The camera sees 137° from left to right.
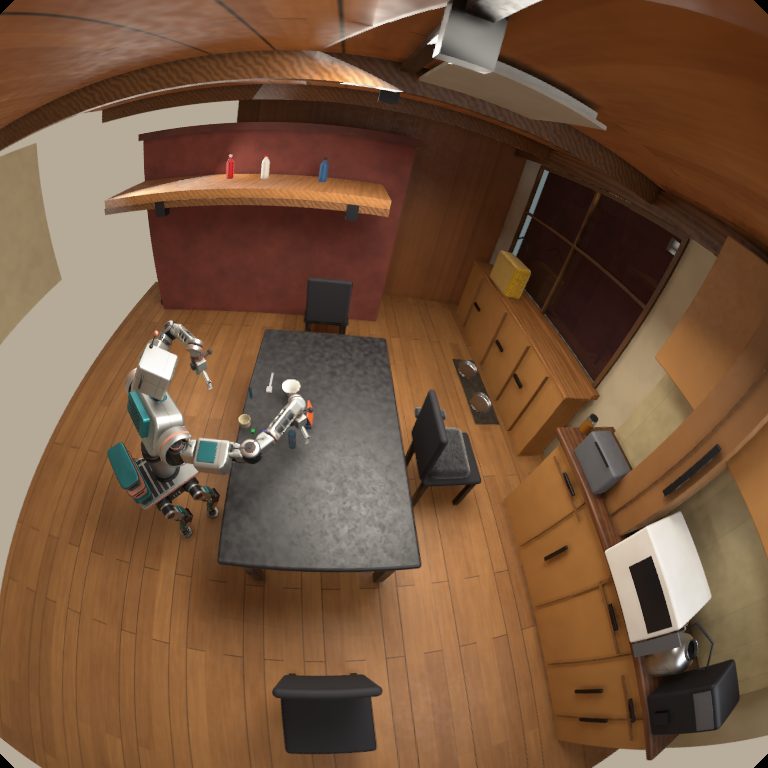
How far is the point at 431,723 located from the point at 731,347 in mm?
2765

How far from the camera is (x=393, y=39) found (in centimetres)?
67.7

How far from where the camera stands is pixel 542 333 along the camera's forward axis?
2985mm

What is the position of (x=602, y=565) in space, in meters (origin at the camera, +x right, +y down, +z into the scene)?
(1.291, 1.072, 1.377)

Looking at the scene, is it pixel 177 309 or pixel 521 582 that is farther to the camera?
pixel 177 309

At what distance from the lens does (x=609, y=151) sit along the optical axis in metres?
1.26

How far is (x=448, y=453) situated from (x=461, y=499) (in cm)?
52.7

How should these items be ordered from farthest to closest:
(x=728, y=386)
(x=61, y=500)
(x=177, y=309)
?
(x=177, y=309)
(x=61, y=500)
(x=728, y=386)

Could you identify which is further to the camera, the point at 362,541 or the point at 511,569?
the point at 511,569

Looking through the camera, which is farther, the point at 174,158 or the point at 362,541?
the point at 174,158

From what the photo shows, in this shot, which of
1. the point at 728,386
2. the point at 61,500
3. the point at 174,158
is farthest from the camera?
the point at 174,158

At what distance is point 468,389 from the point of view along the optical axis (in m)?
3.50

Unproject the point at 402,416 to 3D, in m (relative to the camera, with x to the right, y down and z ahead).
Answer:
(0.177, 0.310, 3.056)

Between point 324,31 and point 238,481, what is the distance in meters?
2.07

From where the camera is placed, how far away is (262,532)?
1.36 m

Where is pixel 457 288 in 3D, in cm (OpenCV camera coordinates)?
(112.5, -146.2, 468.8)

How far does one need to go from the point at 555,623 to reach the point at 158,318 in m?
5.14

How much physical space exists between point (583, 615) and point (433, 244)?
441.6 cm

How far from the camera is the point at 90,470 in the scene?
6.149 feet

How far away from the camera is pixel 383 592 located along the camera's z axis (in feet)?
6.17

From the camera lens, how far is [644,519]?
4.042ft

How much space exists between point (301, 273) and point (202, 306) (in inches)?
55.42

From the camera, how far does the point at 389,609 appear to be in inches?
70.83
